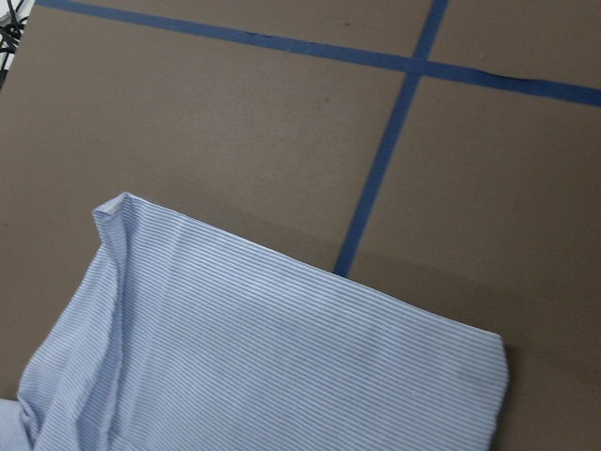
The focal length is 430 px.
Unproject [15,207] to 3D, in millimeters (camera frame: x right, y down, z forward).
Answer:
(-265, -16, 401)

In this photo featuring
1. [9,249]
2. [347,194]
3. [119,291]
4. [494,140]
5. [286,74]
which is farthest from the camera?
[9,249]

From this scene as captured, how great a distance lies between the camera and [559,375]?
0.22 m

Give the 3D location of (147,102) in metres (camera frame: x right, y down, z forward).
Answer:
(-0.127, -0.100, 0.359)

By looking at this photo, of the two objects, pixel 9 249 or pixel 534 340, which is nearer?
pixel 534 340

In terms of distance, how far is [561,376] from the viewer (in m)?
0.22

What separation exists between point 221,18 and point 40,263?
0.26 m

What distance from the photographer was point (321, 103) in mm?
299

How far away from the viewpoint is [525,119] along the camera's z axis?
0.25 meters

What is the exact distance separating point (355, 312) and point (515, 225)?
103 millimetres

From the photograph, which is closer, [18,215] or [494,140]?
[494,140]

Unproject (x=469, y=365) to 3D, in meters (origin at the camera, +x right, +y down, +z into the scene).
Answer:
(0.091, 0.077, 0.236)

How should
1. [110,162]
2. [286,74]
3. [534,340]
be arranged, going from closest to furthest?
[534,340], [286,74], [110,162]

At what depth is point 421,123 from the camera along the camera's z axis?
27.0cm

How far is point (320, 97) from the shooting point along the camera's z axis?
0.30 meters

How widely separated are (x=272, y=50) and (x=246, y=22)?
0.04 meters

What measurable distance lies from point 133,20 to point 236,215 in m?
0.21

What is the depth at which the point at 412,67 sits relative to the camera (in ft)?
0.91

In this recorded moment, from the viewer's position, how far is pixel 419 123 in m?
0.27

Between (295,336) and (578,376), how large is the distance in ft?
0.51

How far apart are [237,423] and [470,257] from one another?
17.9 cm

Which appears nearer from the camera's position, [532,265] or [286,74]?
[532,265]

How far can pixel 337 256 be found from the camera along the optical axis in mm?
279
